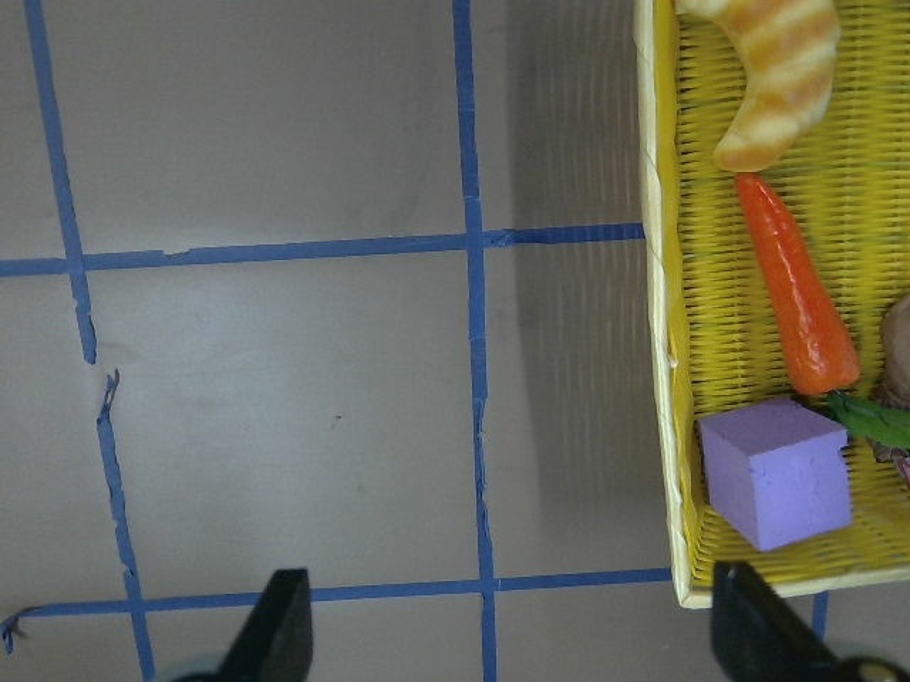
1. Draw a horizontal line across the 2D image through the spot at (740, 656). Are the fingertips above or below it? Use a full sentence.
The fingertips appear above the spot at (740, 656) in the 2D image.
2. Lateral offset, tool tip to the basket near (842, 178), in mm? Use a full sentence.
Measured sideways from the fingers, the position of the basket is 220 mm right.
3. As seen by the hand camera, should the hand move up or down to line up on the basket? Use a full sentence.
The gripper, to aim squarely at the basket, must move in the image up.
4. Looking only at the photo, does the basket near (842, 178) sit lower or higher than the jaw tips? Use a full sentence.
The basket near (842, 178) is higher in the photo.
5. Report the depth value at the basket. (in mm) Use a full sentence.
The distance between the lens and the basket is 397 mm.
